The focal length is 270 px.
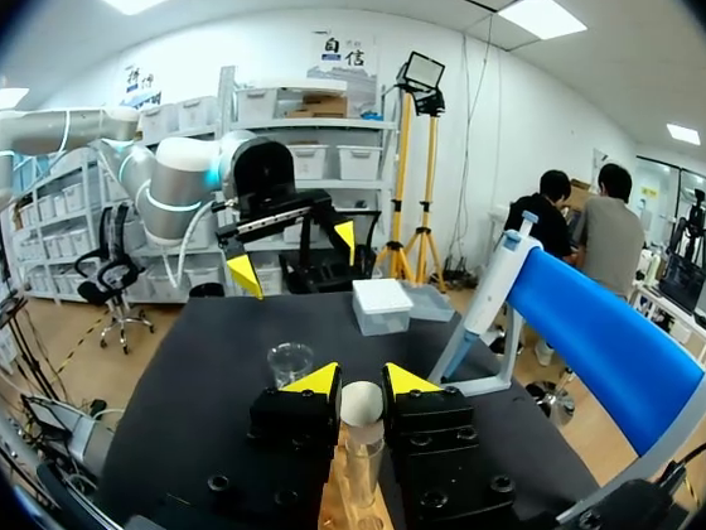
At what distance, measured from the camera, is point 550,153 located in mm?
2329

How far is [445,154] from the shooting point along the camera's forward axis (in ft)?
7.237

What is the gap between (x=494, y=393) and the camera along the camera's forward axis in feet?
1.199

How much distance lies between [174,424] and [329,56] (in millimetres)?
2498

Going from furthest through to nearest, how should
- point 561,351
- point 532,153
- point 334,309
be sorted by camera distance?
point 532,153 → point 334,309 → point 561,351

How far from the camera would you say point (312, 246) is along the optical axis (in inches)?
72.20

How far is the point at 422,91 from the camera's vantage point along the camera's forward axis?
4.696ft

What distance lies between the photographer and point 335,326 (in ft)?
1.839

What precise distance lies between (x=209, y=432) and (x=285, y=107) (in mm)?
2121

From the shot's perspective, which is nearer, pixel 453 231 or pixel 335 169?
pixel 335 169

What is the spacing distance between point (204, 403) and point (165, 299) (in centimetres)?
191.5

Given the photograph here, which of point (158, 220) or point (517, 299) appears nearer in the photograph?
point (517, 299)

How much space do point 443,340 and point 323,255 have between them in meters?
1.235

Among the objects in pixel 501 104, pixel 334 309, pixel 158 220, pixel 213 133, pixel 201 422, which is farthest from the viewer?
pixel 501 104

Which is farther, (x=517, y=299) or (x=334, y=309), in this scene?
(x=334, y=309)

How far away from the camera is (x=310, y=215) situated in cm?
30.5

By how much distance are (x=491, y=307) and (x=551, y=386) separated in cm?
152.0

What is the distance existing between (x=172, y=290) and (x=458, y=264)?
8.814 ft

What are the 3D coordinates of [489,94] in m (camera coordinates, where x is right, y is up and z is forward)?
(1.358, 1.745, 2.022)

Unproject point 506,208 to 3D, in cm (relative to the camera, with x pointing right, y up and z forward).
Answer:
(140.3, 52.6, 212.4)

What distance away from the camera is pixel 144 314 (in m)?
1.703

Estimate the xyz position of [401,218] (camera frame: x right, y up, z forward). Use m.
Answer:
(0.436, 0.418, 2.357)

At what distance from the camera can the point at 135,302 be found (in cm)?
177.7
